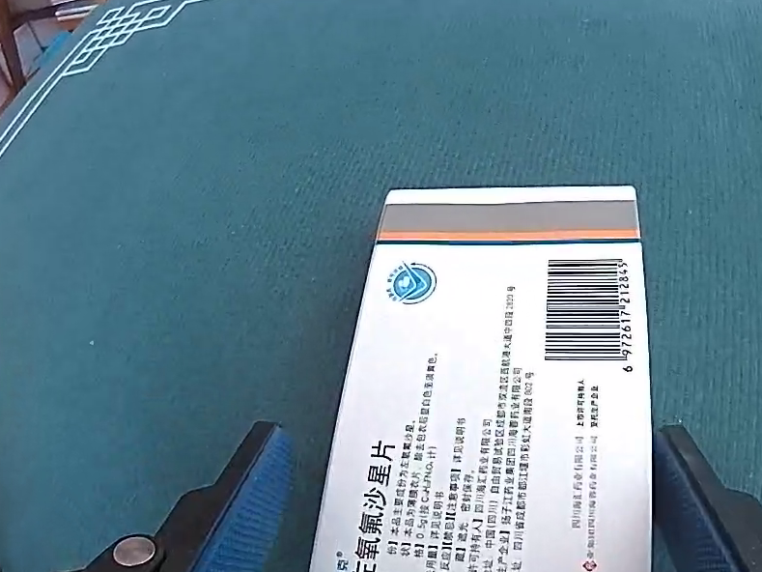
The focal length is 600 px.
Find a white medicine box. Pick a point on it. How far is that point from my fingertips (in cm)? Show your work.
Where the fingertips would meet: pixel (471, 436), depth ≈ 12.9 cm
White medicine box: pixel (494, 392), depth ≈ 11.4 cm
Ahead = object depth - fingertip depth = 11.4 - 12.9 = -1.5 cm
Right of the fingertips ≈ 0.4 cm
Down from the fingertips ≈ -1.3 cm
Straight-line distance = √(ahead² + right² + down²) = √((-1.5)² + 0.4² + (-1.3)²) = 2.0 cm
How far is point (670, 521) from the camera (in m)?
0.095
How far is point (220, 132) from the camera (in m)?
0.215
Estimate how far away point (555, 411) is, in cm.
11.0
